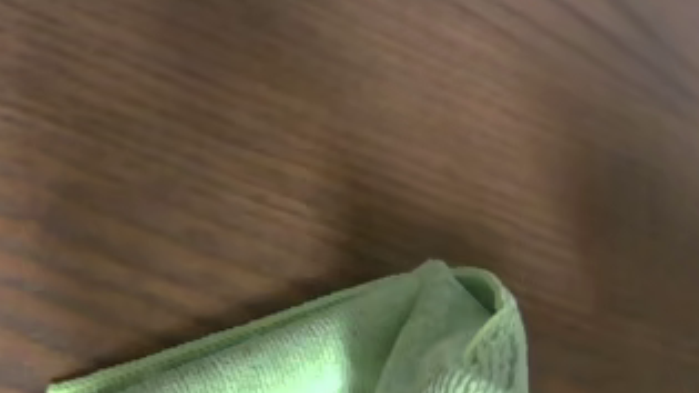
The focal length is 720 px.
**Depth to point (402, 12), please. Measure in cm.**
Approx. 29.1cm.

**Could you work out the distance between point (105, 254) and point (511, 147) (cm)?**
Approx. 17.3cm.

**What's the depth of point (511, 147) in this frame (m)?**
Approx. 0.311m.

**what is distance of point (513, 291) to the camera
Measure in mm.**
Approx. 304mm.

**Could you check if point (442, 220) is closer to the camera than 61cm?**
Yes.

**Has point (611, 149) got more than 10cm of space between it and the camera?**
Yes.

